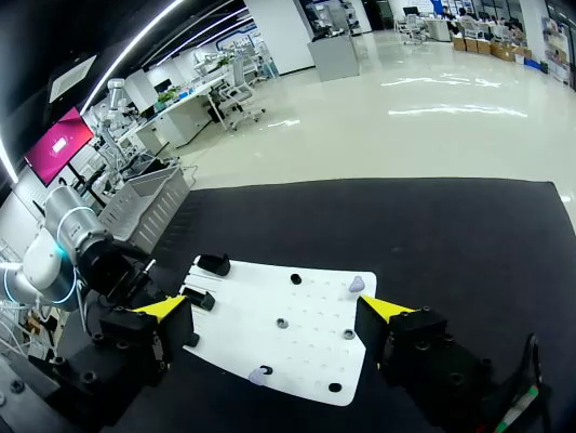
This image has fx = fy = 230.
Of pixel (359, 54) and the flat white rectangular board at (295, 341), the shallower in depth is the flat white rectangular board at (295, 341).
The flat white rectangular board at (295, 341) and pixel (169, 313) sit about 192 mm from each other.
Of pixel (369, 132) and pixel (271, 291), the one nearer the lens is pixel (271, 291).
